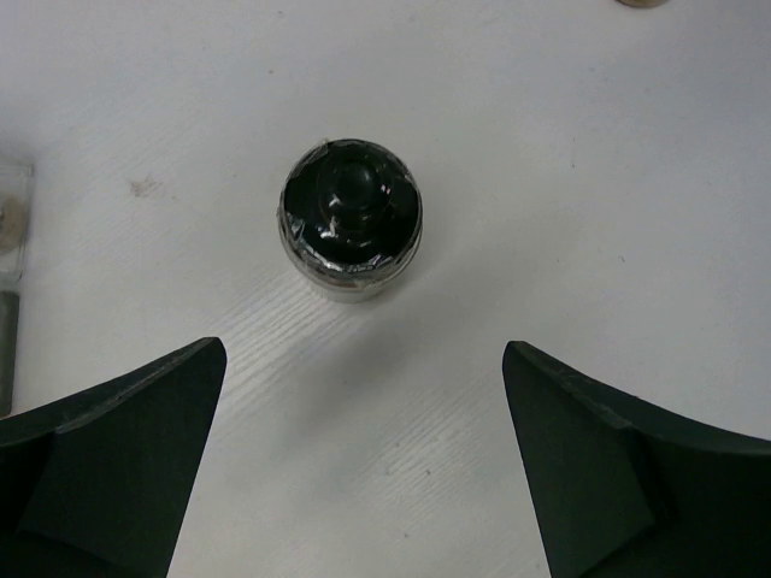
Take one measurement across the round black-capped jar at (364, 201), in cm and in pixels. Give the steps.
Actual span ≈ 6.0 cm
Endpoints: (300, 272), (401, 162)
Span in the image = sqrt((401 - 300)^2 + (272 - 162)^2) = 149 px
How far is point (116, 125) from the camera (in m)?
0.29
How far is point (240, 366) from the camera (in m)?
0.28
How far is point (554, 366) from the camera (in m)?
0.12
